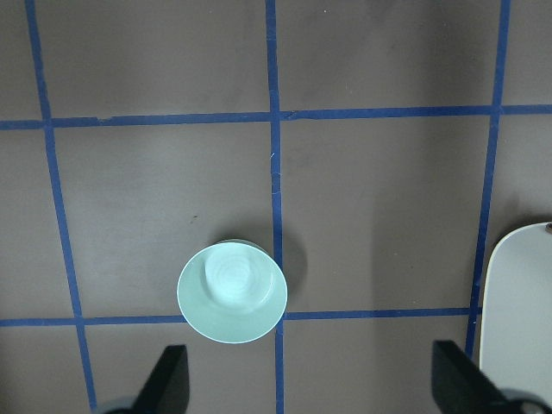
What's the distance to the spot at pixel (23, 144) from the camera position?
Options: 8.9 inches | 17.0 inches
17.0 inches
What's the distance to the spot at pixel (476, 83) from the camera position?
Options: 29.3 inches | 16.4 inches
16.4 inches
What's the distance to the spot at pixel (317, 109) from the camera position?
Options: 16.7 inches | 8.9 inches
16.7 inches
